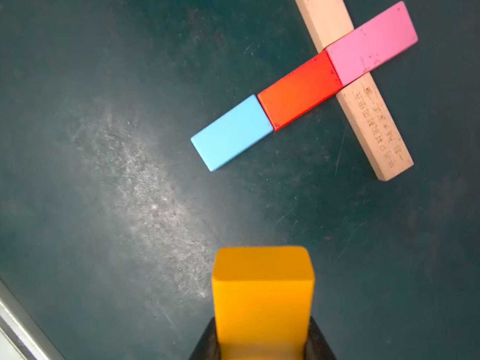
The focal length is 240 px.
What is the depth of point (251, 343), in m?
0.079
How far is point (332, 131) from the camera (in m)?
0.198
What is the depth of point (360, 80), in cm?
17.8
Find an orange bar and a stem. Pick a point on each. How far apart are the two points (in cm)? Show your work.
Orange bar: at (262, 283), depth: about 7.0 cm
Stem: at (298, 89), depth: about 17.9 cm
Difference across the image: about 10.5 cm
Depth difference = 17.9 - 7.0 = 10.9 cm
Straight-line distance = sqrt(difference across the image^2 + depth difference^2) = sqrt(10.5^2 + 10.9^2) = 15.1 cm
